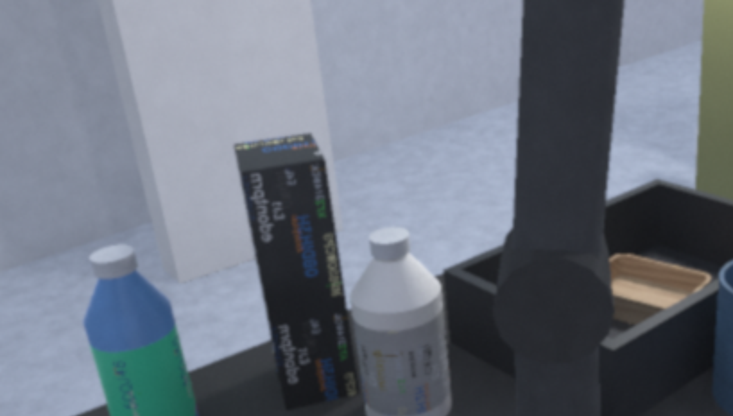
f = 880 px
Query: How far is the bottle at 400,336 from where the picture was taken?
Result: Approx. 654 millimetres
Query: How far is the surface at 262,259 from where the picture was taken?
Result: Approx. 687 millimetres
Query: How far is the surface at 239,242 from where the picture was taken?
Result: Approx. 2907 millimetres
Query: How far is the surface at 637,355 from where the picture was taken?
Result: Approx. 638 millimetres
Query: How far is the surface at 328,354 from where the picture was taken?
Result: Approx. 726 millimetres
